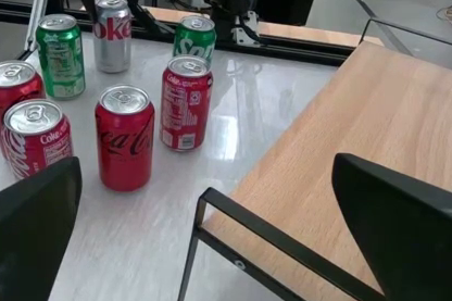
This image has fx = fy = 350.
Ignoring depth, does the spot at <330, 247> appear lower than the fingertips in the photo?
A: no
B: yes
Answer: B: yes
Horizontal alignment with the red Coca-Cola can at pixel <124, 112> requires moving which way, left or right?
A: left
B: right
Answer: A: left
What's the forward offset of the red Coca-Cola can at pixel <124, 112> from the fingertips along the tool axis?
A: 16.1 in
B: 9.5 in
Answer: B: 9.5 in
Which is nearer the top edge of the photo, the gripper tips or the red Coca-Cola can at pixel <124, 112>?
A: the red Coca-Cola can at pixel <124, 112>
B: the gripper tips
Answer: A: the red Coca-Cola can at pixel <124, 112>
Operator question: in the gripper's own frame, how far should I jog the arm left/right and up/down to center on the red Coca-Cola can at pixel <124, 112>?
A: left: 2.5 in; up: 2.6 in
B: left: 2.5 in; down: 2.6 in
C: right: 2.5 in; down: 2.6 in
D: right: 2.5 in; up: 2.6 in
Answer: B: left: 2.5 in; down: 2.6 in
